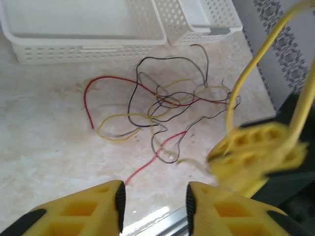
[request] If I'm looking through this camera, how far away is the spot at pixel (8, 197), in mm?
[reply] Estimated at 259 mm.
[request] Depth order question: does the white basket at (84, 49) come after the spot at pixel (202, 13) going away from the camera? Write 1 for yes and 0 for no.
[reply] 0
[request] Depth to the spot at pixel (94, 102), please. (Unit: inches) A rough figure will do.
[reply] It's roughly 14 in from the lens.
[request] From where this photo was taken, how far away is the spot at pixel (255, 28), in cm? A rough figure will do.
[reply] Close to 72 cm.
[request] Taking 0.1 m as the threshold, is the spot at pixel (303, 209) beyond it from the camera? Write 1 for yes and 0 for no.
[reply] 1
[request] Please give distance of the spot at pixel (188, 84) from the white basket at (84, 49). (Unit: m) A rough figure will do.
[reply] About 0.26 m apart.
